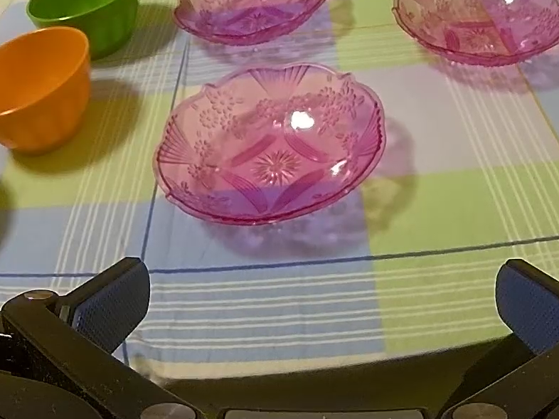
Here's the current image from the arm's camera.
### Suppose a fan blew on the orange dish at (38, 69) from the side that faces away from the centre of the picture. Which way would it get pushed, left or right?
right

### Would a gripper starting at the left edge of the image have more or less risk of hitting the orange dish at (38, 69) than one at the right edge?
more

